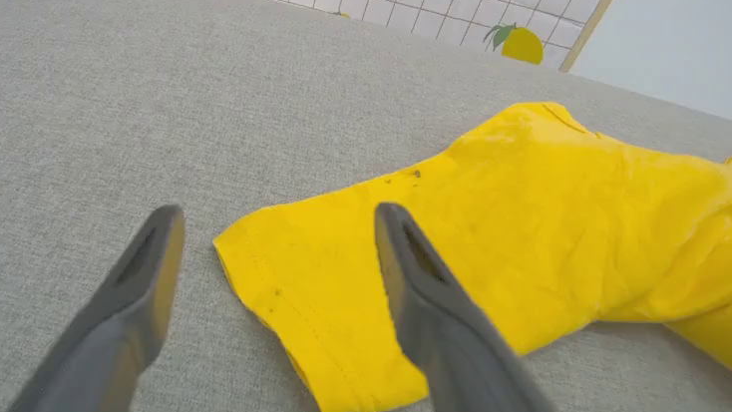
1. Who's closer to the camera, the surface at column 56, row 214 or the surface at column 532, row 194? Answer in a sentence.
Looking at the surface at column 56, row 214 and the surface at column 532, row 194, the camera sits closer to the surface at column 56, row 214.
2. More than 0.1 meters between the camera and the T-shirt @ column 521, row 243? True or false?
True.
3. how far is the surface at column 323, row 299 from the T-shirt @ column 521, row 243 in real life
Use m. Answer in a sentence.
The T-shirt @ column 521, row 243 and the surface at column 323, row 299 sit about 0.083 meters from each other.
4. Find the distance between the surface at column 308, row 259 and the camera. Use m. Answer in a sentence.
From the lens, the surface at column 308, row 259 is about 0.197 meters away.
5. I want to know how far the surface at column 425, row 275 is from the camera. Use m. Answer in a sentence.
The distance between the camera and the surface at column 425, row 275 comes out to 0.088 meters.
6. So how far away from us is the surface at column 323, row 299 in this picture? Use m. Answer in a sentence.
Seen from the camera, the surface at column 323, row 299 lies at a depth of 0.187 meters.
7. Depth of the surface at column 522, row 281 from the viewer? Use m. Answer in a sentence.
From the viewpoint of this photo, the surface at column 522, row 281 is 0.203 meters away.
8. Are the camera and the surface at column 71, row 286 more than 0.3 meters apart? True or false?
False.
